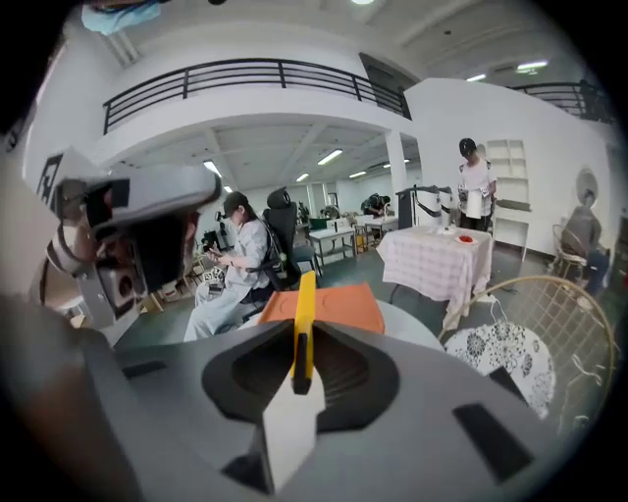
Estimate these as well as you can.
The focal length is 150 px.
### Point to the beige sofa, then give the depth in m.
There isn't a beige sofa in this view.

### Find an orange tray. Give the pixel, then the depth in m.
(339, 306), 0.30 meters

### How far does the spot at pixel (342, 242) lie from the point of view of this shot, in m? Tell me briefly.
2.76 meters, roughly.

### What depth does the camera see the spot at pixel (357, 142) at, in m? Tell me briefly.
Roughly 3.45 meters.

